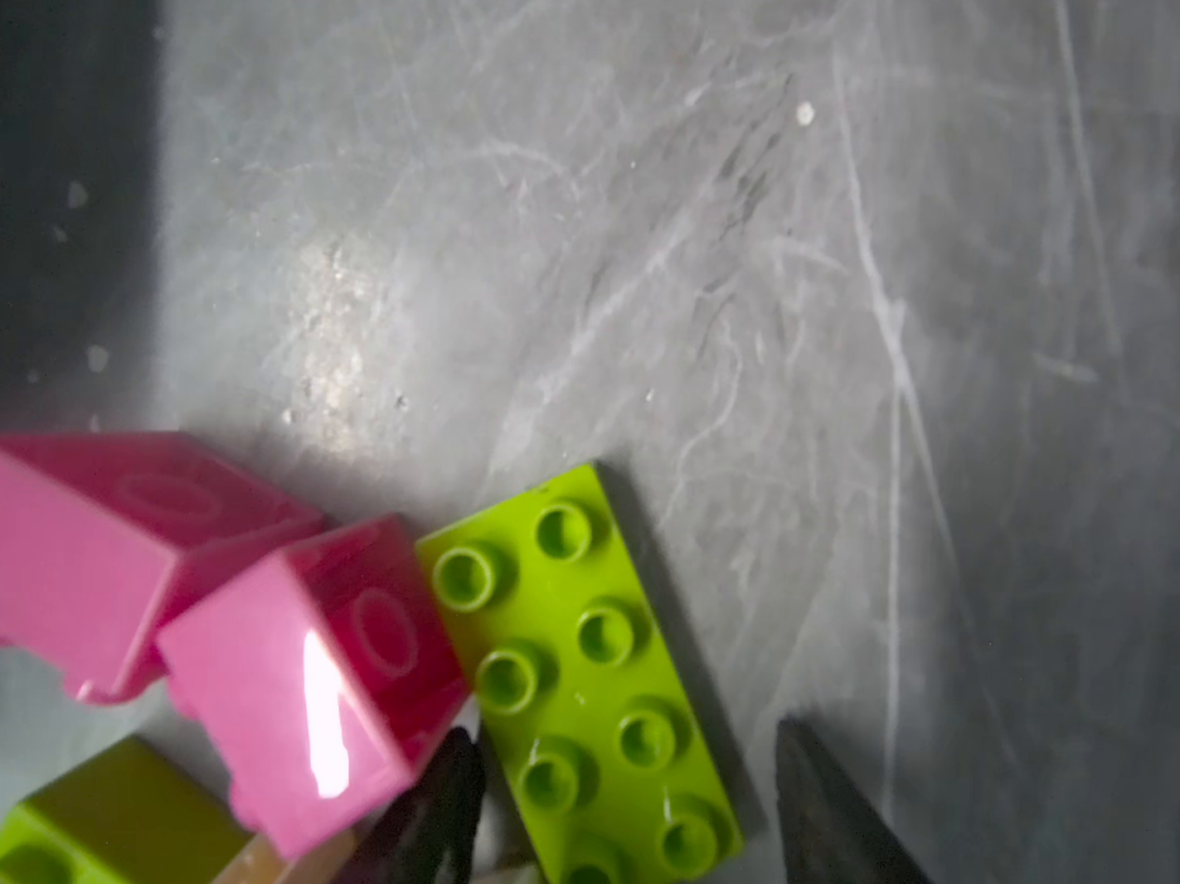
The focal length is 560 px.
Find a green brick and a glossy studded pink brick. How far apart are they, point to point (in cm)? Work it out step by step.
Green brick: at (551, 624), depth ≈ 8.9 cm
Glossy studded pink brick: at (81, 533), depth ≈ 7.1 cm
Gap in the image plane ≈ 6.0 cm
Depth gap = 8.9 - 7.1 = 1.8 cm
Distance = √(gap in the image plane² + depth gap²) = √(6.0² + 1.8²) = 6.3 cm
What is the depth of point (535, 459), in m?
0.098
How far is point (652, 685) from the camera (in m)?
0.089
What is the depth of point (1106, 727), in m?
0.097
